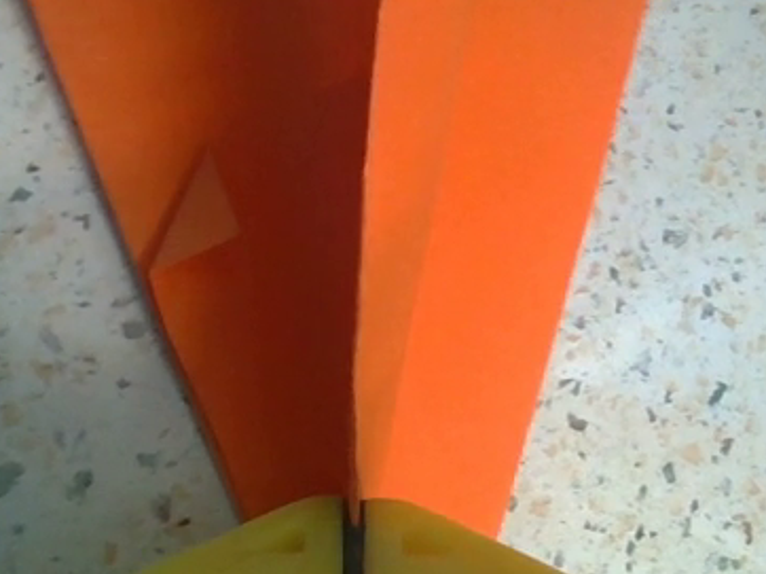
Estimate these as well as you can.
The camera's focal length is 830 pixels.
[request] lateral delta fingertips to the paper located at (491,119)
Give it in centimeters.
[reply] 1.9 centimeters to the right.
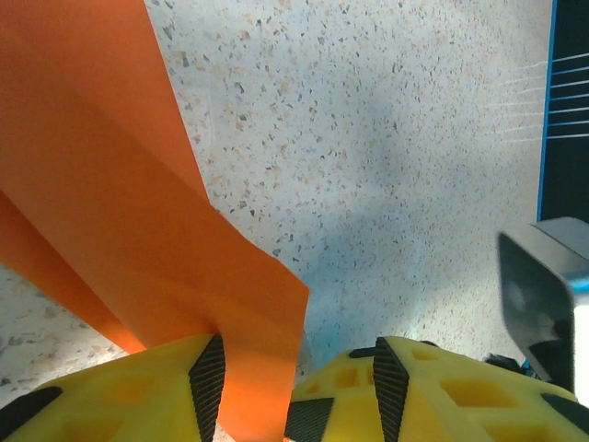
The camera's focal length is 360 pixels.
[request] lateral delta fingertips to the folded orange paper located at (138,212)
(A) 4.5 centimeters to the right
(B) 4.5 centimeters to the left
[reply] B
